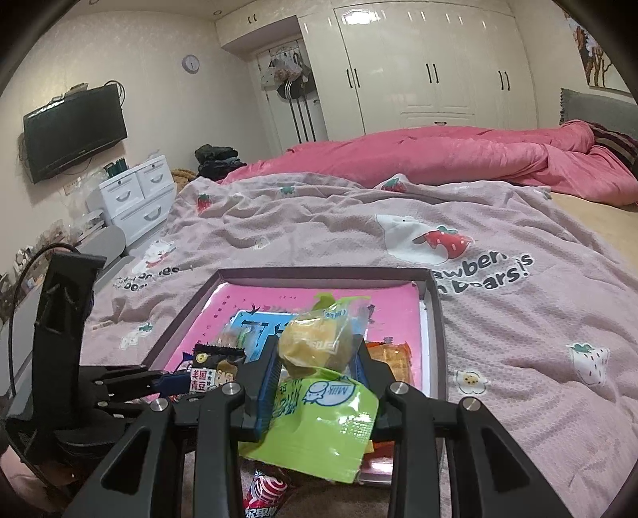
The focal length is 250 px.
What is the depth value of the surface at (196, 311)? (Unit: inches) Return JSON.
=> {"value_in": 12.2}
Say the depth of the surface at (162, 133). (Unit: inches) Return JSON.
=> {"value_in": 57.9}
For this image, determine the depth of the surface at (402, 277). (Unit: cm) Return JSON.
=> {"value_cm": 27.9}
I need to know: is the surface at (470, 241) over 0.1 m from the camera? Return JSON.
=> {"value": true}
